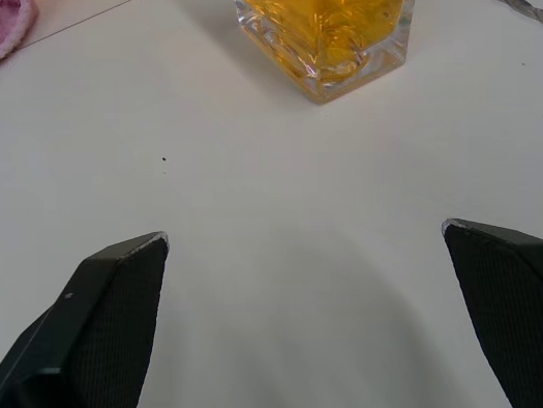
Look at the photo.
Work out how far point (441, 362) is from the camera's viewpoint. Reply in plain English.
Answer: From the viewpoint of this photo, point (441, 362) is 11.6 centimetres away.
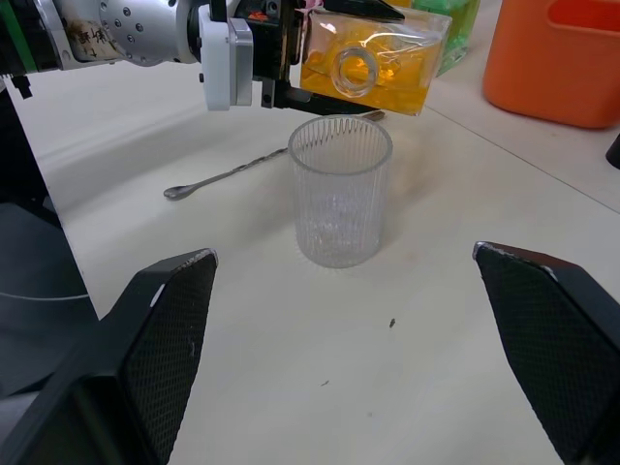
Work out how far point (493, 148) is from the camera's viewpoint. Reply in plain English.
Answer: From the viewpoint of this photo, point (493, 148) is 38.5 centimetres away.
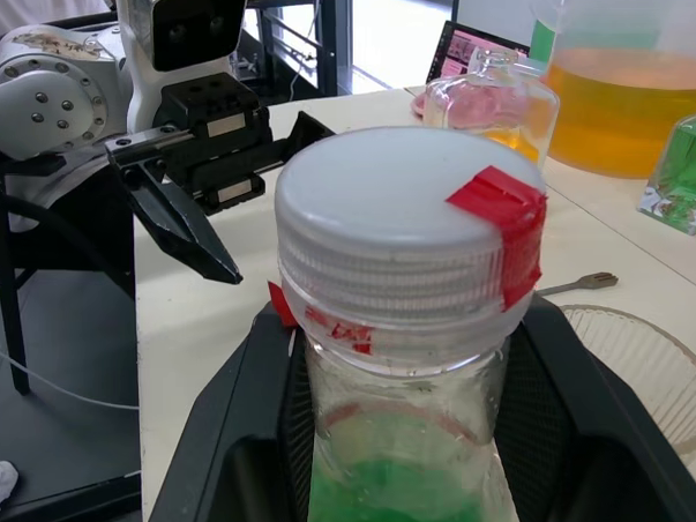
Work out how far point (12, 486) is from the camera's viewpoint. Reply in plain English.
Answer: From the viewpoint of this photo, point (12, 486) is 92.5 centimetres away.
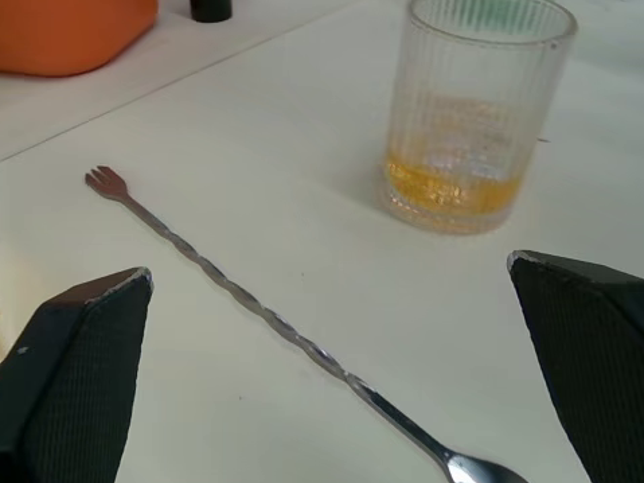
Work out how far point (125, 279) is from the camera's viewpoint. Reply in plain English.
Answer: From the viewpoint of this photo, point (125, 279) is 8.9 centimetres away.
